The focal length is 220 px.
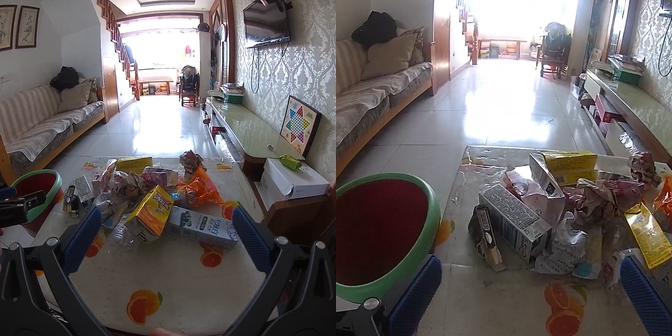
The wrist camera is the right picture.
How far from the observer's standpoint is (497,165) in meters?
0.456

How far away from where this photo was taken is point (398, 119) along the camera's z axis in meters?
1.748

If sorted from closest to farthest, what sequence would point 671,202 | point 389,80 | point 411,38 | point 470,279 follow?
point 470,279 → point 671,202 → point 389,80 → point 411,38

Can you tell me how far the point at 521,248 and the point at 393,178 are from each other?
0.896ft

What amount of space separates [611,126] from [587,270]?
1222 millimetres

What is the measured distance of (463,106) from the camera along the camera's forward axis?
1.948 m

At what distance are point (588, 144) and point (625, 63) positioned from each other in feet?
2.740

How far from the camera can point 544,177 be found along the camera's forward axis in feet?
1.087

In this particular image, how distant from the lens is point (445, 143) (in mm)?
1408

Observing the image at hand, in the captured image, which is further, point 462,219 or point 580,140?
point 580,140

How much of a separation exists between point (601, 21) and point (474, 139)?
95.18 inches

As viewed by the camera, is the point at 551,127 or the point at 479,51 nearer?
the point at 551,127

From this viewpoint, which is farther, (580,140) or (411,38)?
(411,38)

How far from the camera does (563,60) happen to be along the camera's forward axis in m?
2.910

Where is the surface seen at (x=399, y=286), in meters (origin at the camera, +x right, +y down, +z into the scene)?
(-0.047, 0.049, 0.079)

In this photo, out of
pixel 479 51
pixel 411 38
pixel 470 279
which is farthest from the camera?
pixel 479 51

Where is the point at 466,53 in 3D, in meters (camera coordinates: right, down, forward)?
(-0.687, -1.961, 3.395)

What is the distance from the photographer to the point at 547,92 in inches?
95.81

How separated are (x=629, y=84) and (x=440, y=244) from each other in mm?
1852

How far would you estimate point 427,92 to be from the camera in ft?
7.381

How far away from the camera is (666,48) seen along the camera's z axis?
109.2 cm

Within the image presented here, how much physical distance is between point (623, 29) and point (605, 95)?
37.46 inches

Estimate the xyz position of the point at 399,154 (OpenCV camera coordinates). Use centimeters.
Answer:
(-67.1, -10.3, 131.1)
